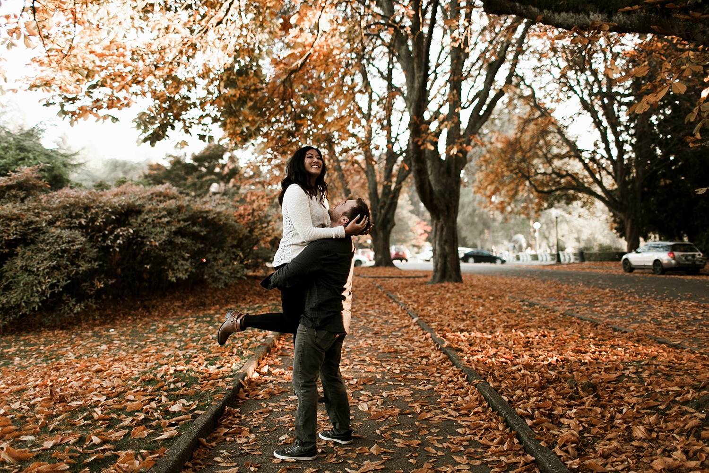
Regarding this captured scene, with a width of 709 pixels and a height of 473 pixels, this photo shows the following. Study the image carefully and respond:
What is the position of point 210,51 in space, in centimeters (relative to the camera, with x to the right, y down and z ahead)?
(-261, -335, 870)

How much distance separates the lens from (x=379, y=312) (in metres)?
11.3

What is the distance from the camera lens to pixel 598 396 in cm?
463

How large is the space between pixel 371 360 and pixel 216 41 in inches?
234

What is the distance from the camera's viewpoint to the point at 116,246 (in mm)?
10094

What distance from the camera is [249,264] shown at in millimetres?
14766

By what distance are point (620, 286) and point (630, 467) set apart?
14827 mm

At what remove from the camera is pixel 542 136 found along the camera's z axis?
86.2 ft

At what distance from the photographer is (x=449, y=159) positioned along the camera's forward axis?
16375mm

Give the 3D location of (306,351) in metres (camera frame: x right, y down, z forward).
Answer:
(-0.36, 0.84, 3.54)

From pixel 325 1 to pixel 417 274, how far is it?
17491 mm

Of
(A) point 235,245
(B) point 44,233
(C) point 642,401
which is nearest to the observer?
(C) point 642,401

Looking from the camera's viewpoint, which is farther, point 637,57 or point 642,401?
point 637,57

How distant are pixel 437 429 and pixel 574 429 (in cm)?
111

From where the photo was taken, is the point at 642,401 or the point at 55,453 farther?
the point at 642,401

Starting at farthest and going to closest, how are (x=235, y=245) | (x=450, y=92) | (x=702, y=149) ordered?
(x=702, y=149) > (x=235, y=245) > (x=450, y=92)

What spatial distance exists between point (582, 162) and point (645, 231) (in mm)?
7453

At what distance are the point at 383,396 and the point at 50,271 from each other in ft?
23.2

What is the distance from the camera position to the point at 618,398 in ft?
14.8

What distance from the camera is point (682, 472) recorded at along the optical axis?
304 centimetres

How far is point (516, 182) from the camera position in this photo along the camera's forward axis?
88.3 feet

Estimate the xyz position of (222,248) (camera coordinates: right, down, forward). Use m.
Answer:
(-3.51, 0.31, 12.78)

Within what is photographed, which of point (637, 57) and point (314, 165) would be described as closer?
point (314, 165)
